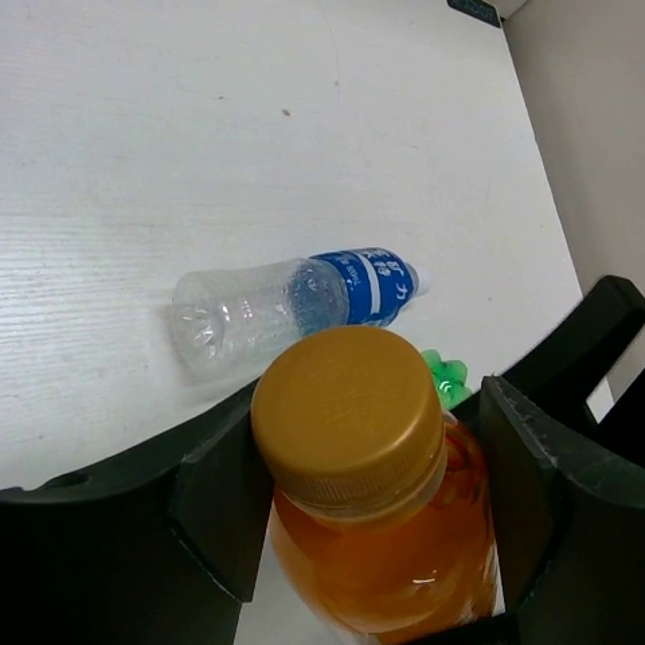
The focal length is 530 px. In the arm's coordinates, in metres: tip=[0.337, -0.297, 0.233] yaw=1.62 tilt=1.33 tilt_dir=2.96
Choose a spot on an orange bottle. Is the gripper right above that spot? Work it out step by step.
Orange bottle: at (364, 538)
Where the gripper would land: (138, 453)
Gap right in the picture: about -0.010 m, after correcting for the viewing angle (in raw pixels, the point is right of the landing spot)
Gap up in the picture: about -0.040 m
Picture right, in the arm's axes = (cos(yaw), sin(yaw)) = (cos(1.62), sin(1.62)) = (-0.049, 0.999)
Picture up, in the arm's axes = (-sin(yaw), cos(yaw)) = (-0.999, -0.049)
Move = gap right * picture right + gap up * picture up = -0.010 * (-0.049, 0.999) + (-0.040) * (-0.999, -0.049) = (0.040, -0.008) m
Goal = tip + move = (0.337, -0.297) + (0.040, -0.008) = (0.377, -0.305) m
Length of the move = sqrt(0.040^2 + (-0.008)^2) = 0.041 m
Lined up (within 0.02 m)? 0.041 >= 0.02, so no
